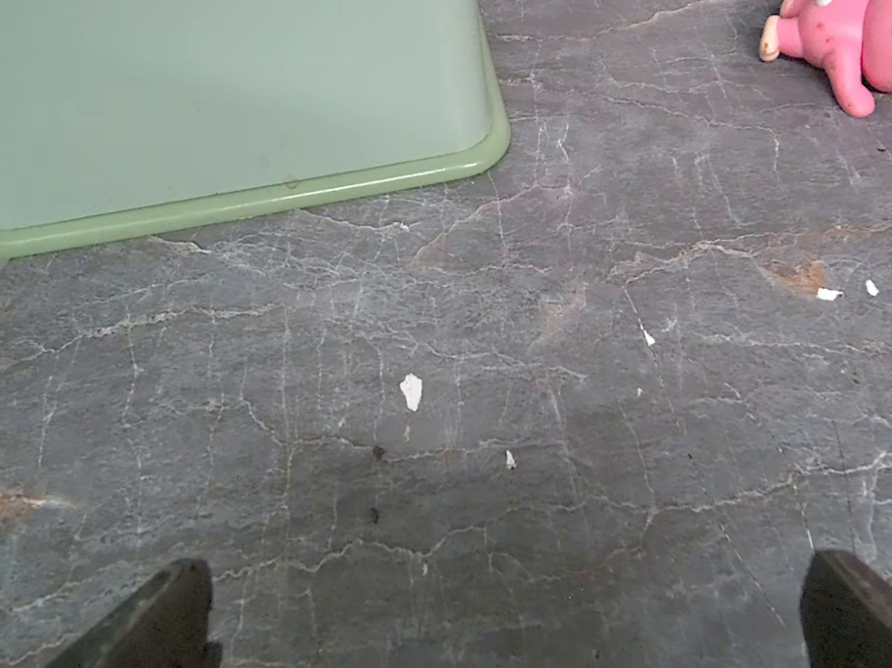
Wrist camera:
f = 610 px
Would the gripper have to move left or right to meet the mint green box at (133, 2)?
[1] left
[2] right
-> 1
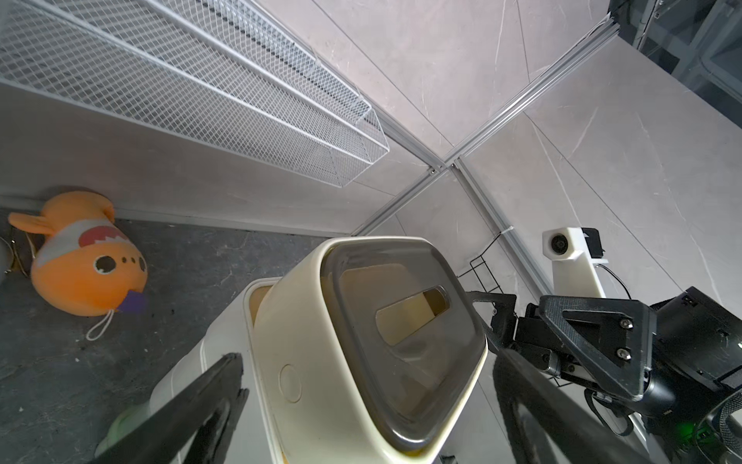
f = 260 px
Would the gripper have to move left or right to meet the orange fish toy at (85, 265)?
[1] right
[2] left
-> 2
